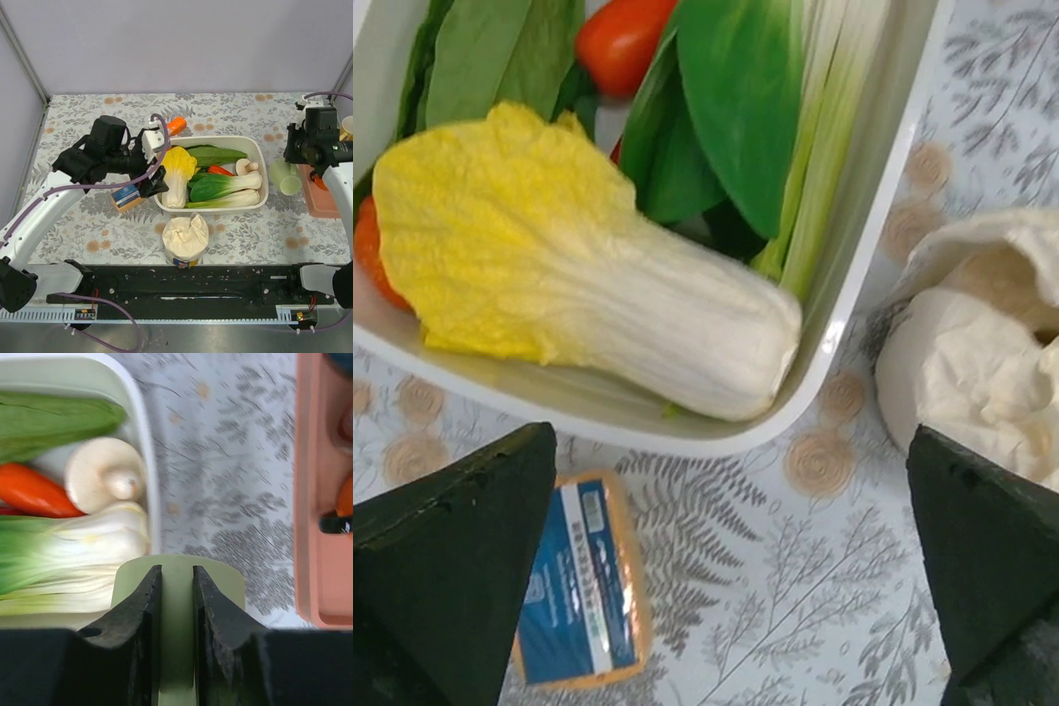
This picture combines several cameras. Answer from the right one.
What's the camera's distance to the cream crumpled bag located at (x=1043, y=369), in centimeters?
~25.7 centimeters.
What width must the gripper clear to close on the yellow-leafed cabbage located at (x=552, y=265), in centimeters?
~10.3 centimeters.
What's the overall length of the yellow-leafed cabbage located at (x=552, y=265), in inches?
~7.9 inches.
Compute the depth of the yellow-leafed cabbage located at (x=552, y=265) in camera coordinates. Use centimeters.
~28.6 centimeters.
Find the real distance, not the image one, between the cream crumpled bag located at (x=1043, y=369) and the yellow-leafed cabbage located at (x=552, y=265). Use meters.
~0.216 meters.
